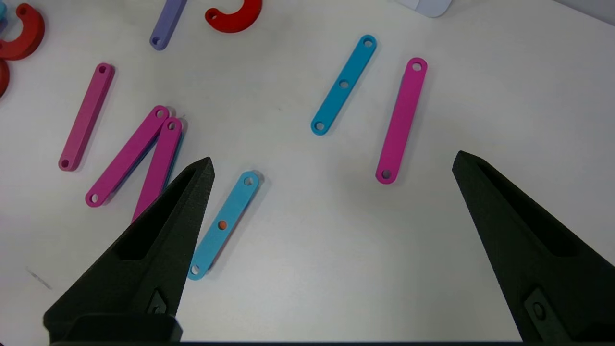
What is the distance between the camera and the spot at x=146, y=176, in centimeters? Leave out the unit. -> 32.5
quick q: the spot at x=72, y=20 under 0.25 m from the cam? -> no
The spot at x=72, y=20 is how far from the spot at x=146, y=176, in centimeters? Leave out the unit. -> 22.5
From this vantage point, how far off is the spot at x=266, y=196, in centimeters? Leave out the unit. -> 32.0
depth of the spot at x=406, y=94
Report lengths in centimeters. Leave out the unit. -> 31.0
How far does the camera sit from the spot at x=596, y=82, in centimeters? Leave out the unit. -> 30.6
